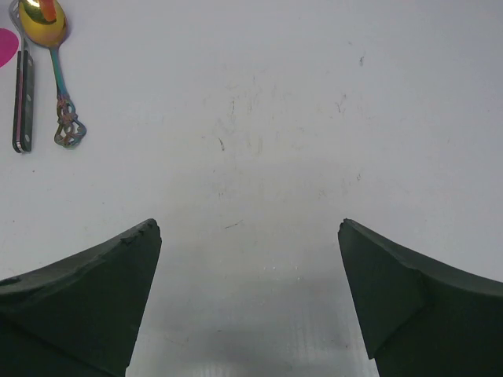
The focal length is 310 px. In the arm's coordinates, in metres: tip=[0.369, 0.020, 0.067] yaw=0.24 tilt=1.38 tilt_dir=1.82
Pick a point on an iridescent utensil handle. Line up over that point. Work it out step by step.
Iridescent utensil handle: at (71, 133)
Where the gripper would land: (256, 258)
Error right in the image ~ -0.151 m
Error up in the image ~ 0.104 m
Image right, in the arm's axes = (cos(yaw), sin(yaw)) = (cos(0.24), sin(0.24)) = (0.971, 0.238)
Image up, in the arm's axes = (-sin(yaw), cos(yaw)) = (-0.238, 0.971)
Move = error right * image right + error up * image up = -0.151 * (0.971, 0.238) + 0.104 * (-0.238, 0.971) = (-0.171, 0.065) m
Goal = tip + move = (0.369, 0.020) + (-0.171, 0.065) = (0.198, 0.085) m
Distance to move = sqrt((-0.171)**2 + 0.065**2) = 0.183 m
Lined up to begin with (within 0.02 m)? 0.183 >= 0.02, so no
